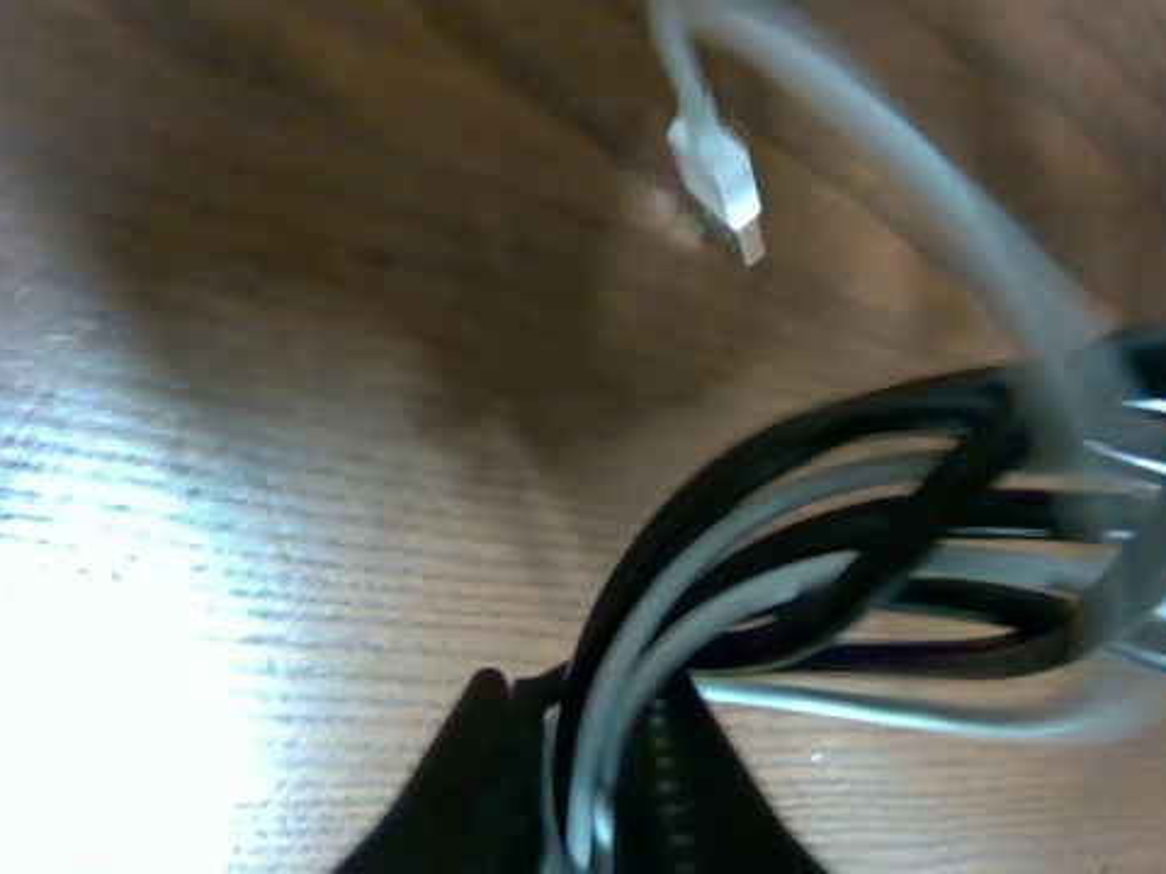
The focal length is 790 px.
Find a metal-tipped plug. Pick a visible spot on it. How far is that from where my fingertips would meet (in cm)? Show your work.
Where the fingertips would meet: at (576, 717), depth ≈ 9.5 cm
Metal-tipped plug: at (710, 149), depth ≈ 13.4 cm
Forward = object depth - fingertip depth = 13.4 - 9.5 = 3.9 cm
Right of the fingertips ≈ 2.2 cm
Down from the fingertips ≈ -8.3 cm
Distance = √(forward² + right² + down²) = √(3.9² + 2.2² + (-8.3)²) = 9.4 cm
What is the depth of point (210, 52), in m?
0.101
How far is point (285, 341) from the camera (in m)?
0.116
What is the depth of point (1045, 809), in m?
0.265
